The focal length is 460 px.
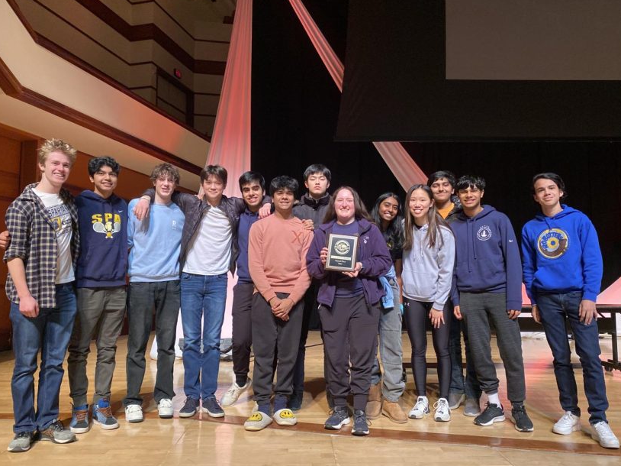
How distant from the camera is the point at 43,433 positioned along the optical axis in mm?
2143

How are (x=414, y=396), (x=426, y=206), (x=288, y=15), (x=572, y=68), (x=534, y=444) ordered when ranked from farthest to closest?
(x=288, y=15) > (x=572, y=68) > (x=414, y=396) > (x=426, y=206) > (x=534, y=444)

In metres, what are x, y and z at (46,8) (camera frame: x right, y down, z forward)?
(-3.26, -2.76, 5.68)

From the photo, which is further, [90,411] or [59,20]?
[59,20]

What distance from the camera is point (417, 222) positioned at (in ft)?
8.59

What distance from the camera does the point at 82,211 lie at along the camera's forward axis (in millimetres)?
2310

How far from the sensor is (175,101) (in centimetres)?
803

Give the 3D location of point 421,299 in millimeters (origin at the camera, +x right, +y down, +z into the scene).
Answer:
(622, 375, 2543)

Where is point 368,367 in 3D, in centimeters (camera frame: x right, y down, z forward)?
(29, 69, 232)

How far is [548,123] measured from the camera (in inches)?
157

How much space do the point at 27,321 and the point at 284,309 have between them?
1.17m

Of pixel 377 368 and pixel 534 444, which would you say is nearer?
pixel 534 444

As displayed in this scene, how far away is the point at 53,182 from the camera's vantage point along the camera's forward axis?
2155 millimetres

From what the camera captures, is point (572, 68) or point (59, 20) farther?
point (59, 20)

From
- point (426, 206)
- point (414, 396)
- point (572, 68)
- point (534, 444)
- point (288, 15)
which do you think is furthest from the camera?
point (288, 15)

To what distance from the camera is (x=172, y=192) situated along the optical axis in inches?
103

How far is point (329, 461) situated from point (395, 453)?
1.02 ft

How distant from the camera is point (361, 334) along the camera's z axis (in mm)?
2336

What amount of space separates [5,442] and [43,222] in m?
1.06

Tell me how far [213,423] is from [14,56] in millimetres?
3460

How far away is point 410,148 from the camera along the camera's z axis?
615 cm

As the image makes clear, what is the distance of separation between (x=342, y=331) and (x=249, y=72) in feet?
11.6

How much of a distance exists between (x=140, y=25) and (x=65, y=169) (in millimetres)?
6145
